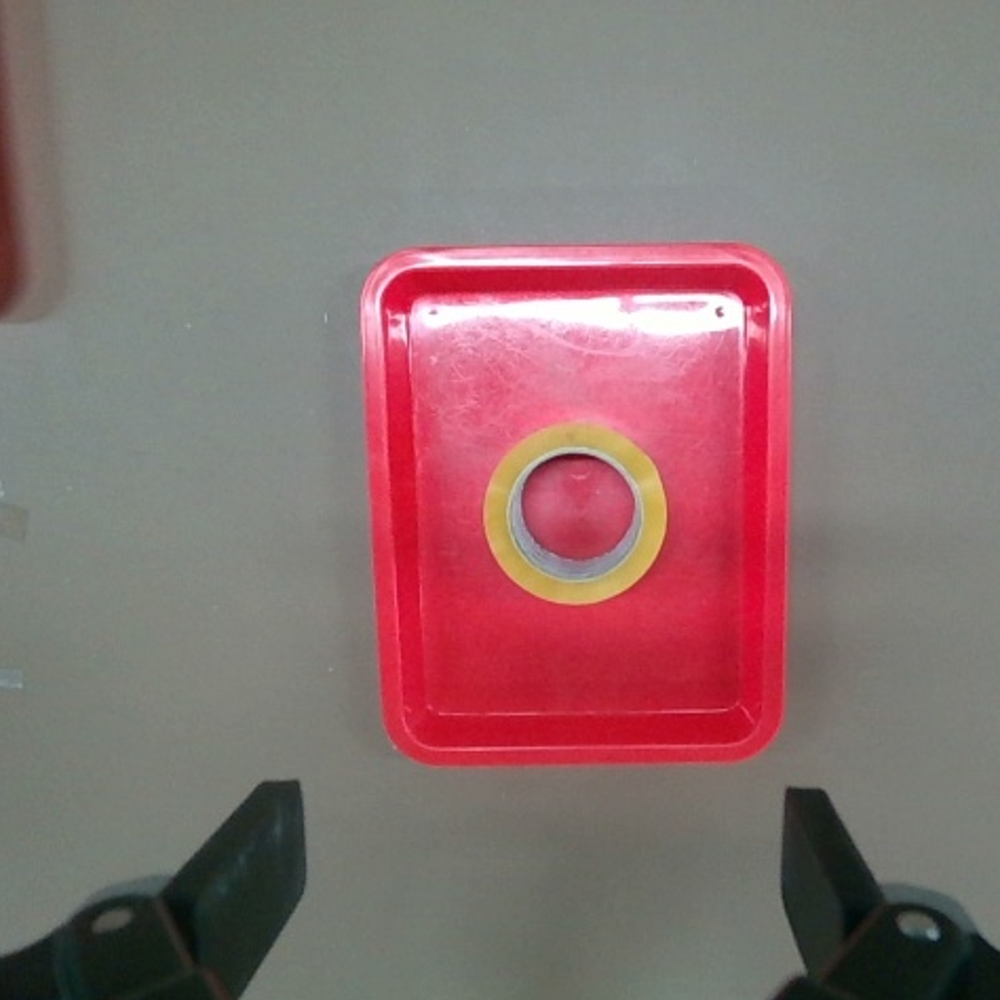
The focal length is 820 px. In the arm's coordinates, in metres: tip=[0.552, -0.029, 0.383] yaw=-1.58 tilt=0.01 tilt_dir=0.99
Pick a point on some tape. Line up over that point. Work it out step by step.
Tape: at (553, 579)
Spot straight below the gripper: (587, 534)
Offset right in the image ≈ -0.020 m
Offset up in the image ≈ -0.020 m
Image right, in the arm's axes = (cos(yaw), sin(yaw)) = (cos(-1.58), sin(-1.58)) = (-0.009, -1.000)
Image up, in the arm's axes = (-sin(yaw), cos(yaw)) = (1.000, -0.009)
Move = offset right · image right + offset up · image up = -0.020 · (-0.009, -1.000) + (-0.020) · (1.000, -0.009) = (-0.020, 0.020) m
Target = tip + move = (0.552, -0.029) + (-0.020, 0.020) = (0.532, -0.009) m
Distance to move = √((-0.020)² + 0.020²) = 0.028 m
Lined up before moving (within 0.02 m)? 0.028 ≥ 0.02, so no
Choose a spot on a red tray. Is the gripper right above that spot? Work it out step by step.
Red tray: at (579, 406)
Spot straight below the gripper: (587, 534)
Offset right in the image ≈ -0.005 m
Offset up in the image ≈ 0.086 m
Image right, in the arm's axes = (cos(yaw), sin(yaw)) = (cos(-1.58), sin(-1.58)) = (-0.009, -1.000)
Image up, in the arm's axes = (-sin(yaw), cos(yaw)) = (1.000, -0.009)
Move = offset right · image right + offset up · image up = -0.005 · (-0.009, -1.000) + 0.086 · (1.000, -0.009) = (0.086, 0.004) m
Target = tip + move = (0.552, -0.029) + (0.086, 0.004) = (0.638, -0.025) m
Distance to move = √(0.086² + 0.004²) = 0.086 m
Lined up (within 0.02 m)? 0.086 ≥ 0.02, so no
